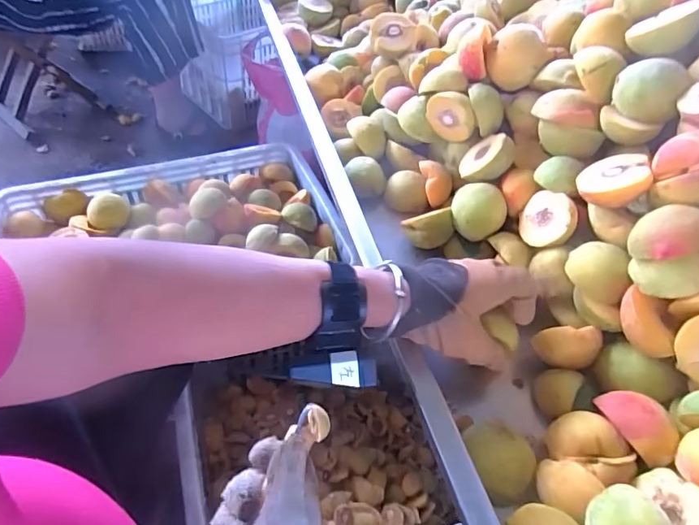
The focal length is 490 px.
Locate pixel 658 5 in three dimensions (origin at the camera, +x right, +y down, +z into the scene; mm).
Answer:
(318, -265, 518)

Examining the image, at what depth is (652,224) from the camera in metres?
0.409

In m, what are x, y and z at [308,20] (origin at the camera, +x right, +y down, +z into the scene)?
(-0.077, -0.453, 0.908)

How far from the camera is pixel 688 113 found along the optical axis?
0.443 m

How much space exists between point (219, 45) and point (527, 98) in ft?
2.994

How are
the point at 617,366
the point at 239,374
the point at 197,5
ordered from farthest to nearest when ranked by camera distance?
the point at 197,5 > the point at 239,374 > the point at 617,366

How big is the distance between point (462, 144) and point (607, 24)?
186mm

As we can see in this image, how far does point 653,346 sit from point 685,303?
4.3 centimetres

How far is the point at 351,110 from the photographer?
0.707 m

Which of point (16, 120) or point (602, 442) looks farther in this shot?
point (16, 120)

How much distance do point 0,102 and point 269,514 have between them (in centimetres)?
158.8

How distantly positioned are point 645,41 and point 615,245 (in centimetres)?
20.7

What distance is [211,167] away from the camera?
34.50 inches

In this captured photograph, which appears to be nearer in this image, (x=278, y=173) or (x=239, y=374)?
(x=239, y=374)

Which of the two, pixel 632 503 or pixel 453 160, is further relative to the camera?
pixel 453 160

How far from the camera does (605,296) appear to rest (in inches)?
17.95

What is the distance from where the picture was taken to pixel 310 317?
0.357 m

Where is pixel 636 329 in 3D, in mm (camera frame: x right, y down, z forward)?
(243, 57, 425)

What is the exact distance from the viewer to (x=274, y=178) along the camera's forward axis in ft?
2.938

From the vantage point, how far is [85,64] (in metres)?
1.607

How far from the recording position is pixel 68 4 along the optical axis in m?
1.047

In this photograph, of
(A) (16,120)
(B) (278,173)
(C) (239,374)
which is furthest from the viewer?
(A) (16,120)

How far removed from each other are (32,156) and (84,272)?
1.300m
